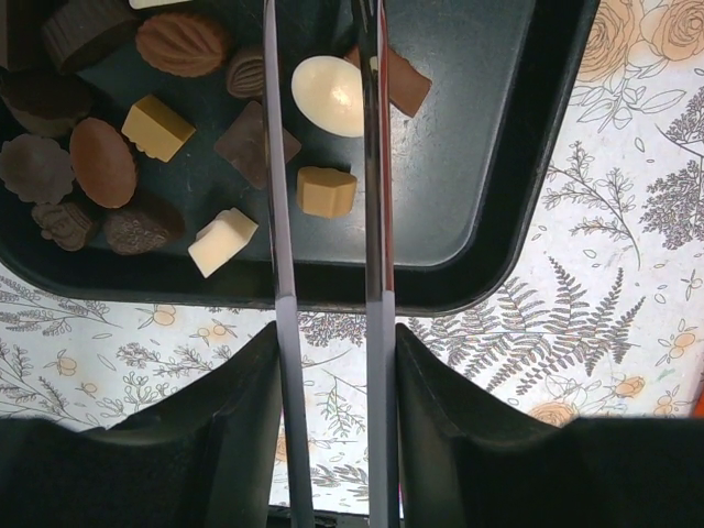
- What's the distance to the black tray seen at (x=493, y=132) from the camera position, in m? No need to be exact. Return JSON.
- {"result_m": 0.22}
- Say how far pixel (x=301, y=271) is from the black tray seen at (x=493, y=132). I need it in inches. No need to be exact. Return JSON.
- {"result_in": 4}
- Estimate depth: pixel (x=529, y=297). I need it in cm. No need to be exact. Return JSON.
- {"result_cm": 27}
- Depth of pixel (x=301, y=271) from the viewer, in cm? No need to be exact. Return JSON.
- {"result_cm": 24}
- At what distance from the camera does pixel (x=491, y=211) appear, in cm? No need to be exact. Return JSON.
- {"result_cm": 23}
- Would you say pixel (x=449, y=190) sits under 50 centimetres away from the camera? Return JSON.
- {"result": true}
